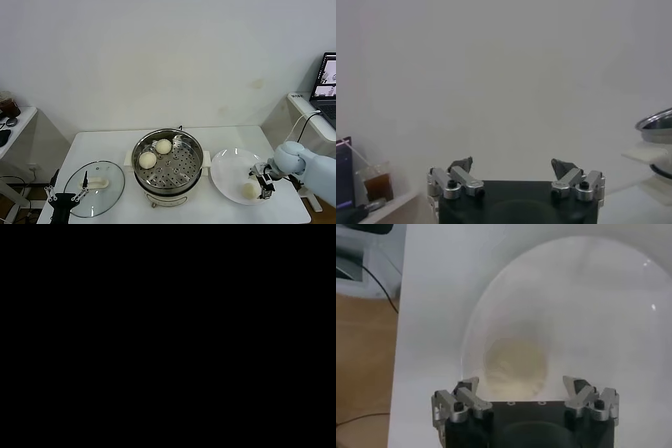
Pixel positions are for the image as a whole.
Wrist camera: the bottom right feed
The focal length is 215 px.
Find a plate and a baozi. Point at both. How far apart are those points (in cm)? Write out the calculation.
Plate: pixel (614, 307), depth: about 27.9 cm
Baozi: pixel (516, 363), depth: about 27.3 cm
Offset across the image: about 14.7 cm
Depth offset = 27.9 - 27.3 = 0.6 cm
Distance = sqrt(offset across the image^2 + depth offset^2) = sqrt(14.7^2 + 0.6^2) = 14.7 cm
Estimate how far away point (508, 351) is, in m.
0.271
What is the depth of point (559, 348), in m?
0.279
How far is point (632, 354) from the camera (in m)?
0.288
